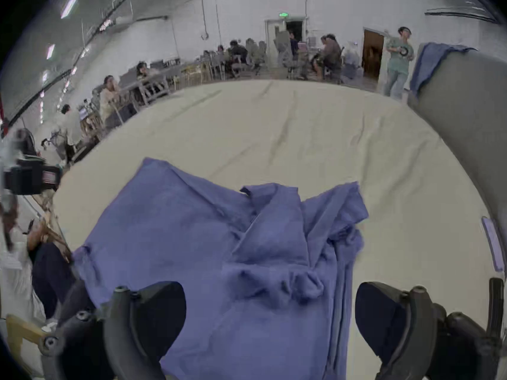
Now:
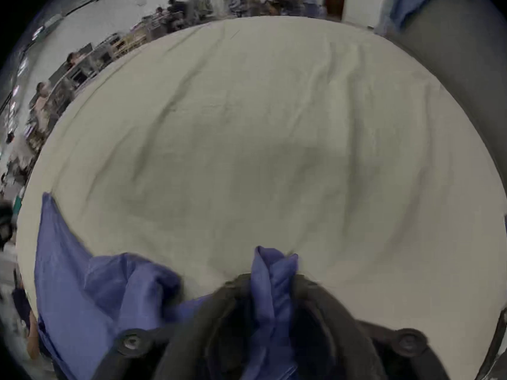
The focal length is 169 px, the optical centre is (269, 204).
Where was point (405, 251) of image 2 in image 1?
[386, 204]
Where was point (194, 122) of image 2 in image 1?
[298, 151]
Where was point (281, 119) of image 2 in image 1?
[336, 157]
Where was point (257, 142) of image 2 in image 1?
[327, 163]
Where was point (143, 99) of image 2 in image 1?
[258, 131]
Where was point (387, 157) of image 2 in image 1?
[379, 174]
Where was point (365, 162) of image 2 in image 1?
[368, 175]
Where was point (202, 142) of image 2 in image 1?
[305, 159]
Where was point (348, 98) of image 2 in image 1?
[365, 151]
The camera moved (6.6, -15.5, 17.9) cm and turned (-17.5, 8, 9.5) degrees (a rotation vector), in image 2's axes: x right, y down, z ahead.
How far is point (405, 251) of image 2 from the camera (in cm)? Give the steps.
Match in image 1: (386, 204)
Lens distortion: too large to triangulate
Estimated depth ~ 10.2 cm
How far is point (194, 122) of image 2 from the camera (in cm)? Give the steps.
Match in image 1: (298, 151)
Lens distortion: too large to triangulate
Estimated depth ~ 15.1 cm
